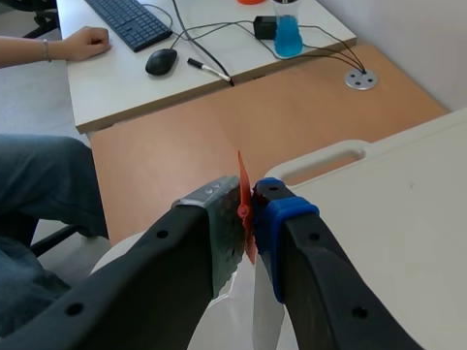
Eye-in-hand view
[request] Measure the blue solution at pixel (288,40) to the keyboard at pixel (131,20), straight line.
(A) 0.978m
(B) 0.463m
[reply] B
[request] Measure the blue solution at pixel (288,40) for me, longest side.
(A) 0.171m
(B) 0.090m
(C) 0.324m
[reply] B
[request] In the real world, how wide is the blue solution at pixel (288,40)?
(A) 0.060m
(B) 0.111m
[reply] A
